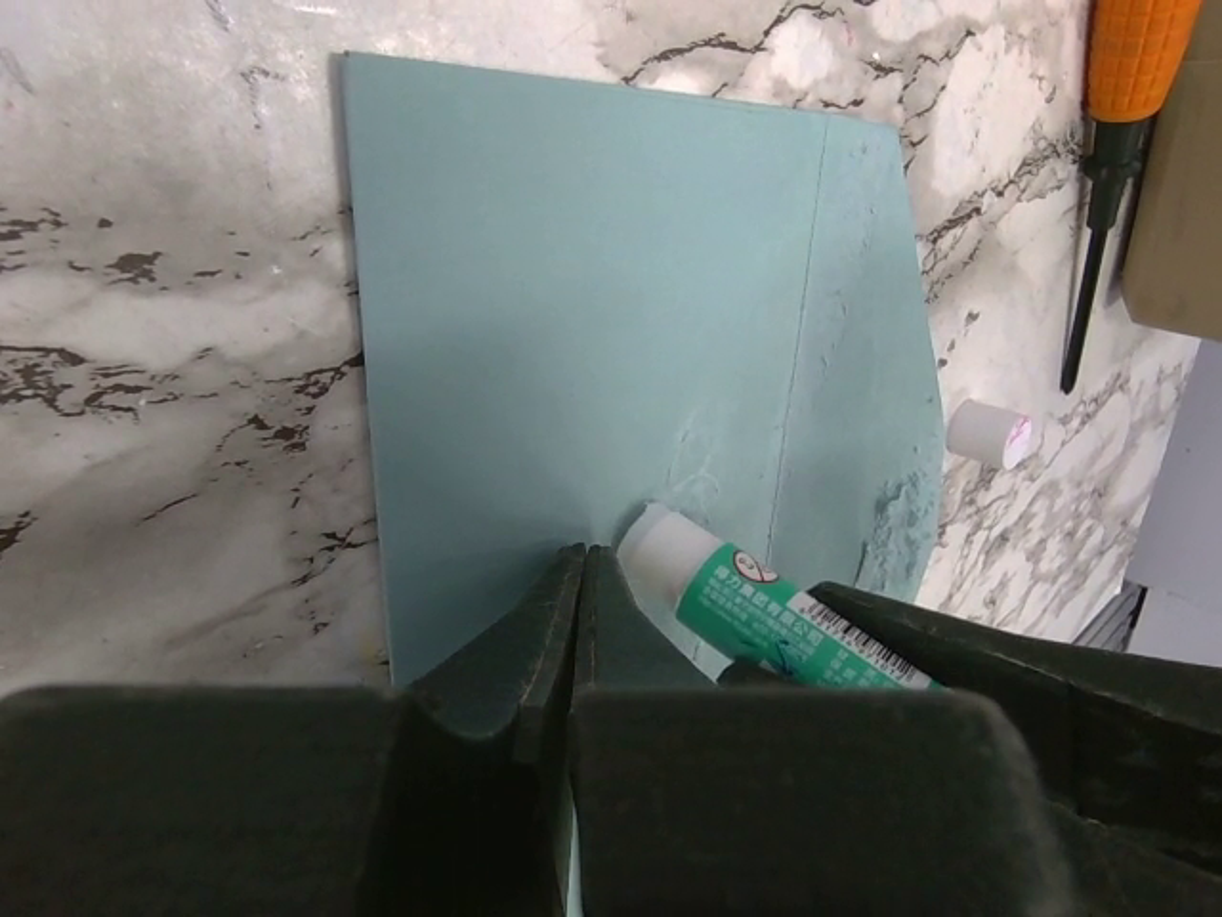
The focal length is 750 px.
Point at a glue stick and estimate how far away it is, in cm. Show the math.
Position in the image: (722, 593)
Edges: (747, 658), (795, 586)
Size in pixels = sqrt((795 - 747)^2 + (658 - 586)^2) = 87 px
True size: about 1.7 cm
Depth = focal length * true size / size in pixels = 750 * 1.7 / 87 = 14.7 cm
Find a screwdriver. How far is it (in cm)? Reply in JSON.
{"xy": [1138, 37], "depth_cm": 22.7}
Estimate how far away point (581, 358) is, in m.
0.138
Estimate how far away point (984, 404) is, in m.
0.263
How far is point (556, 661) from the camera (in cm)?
8.7
